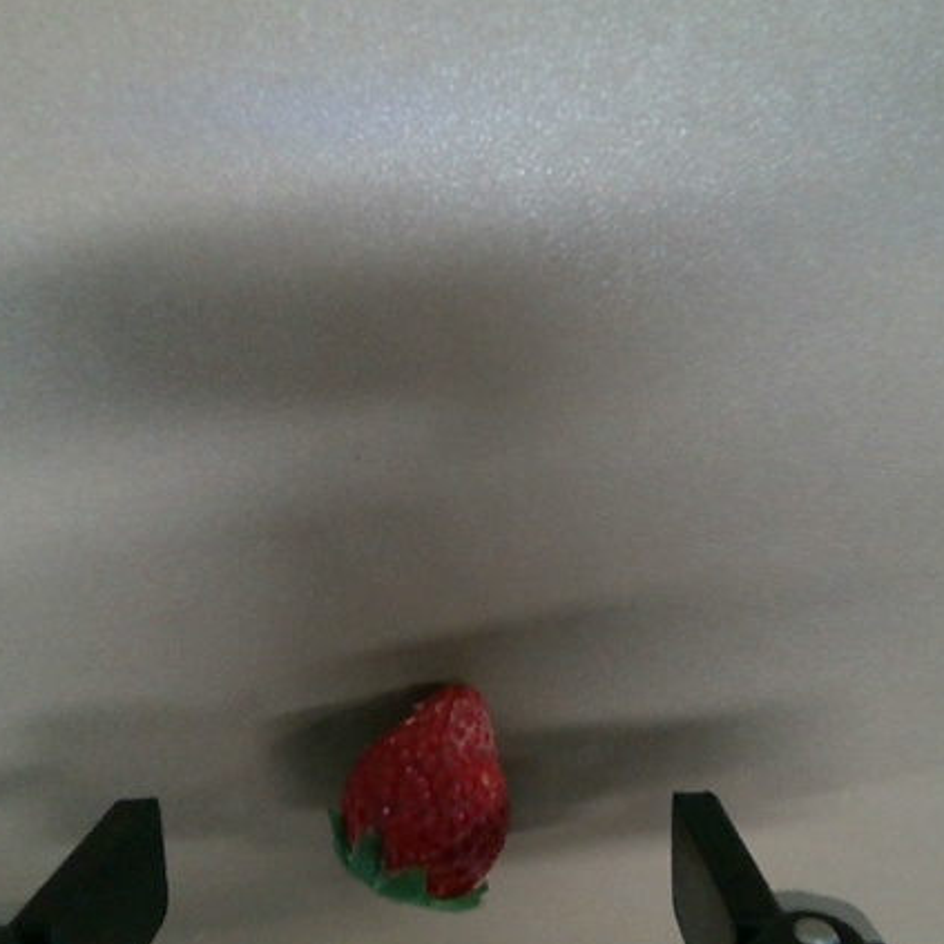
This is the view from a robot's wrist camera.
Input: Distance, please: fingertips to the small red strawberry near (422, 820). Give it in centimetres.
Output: 1.1
